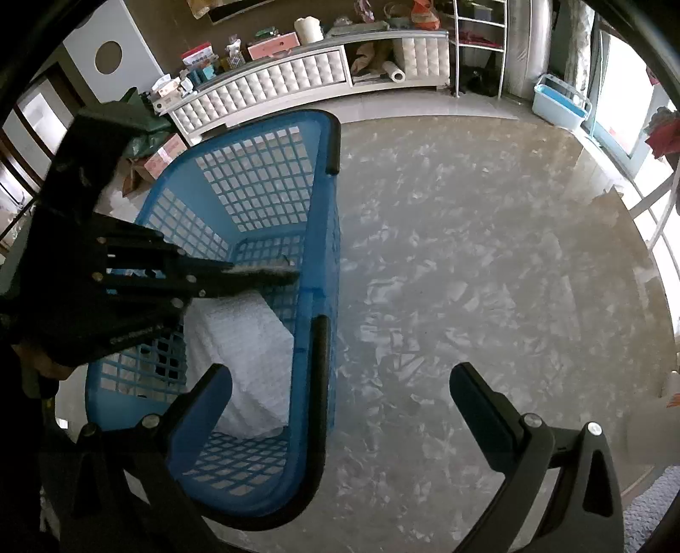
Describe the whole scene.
A blue plastic basket with black handles stands on a large marbled surface, with a white cloth inside it and a black gripper reaching over it. Behind it is a long, pale tufted cabinet with assorted items on top. A white shelf rack and a light blue tub are near a bright doorway on the right.

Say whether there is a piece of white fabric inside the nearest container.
Yes, there is.

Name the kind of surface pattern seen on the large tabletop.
Grey, marbled pattern

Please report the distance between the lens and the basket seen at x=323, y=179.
137 mm

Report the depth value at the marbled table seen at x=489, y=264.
235 mm

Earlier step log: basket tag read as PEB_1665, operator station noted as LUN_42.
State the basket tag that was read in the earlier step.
The basket tag was read as PEB_1665.

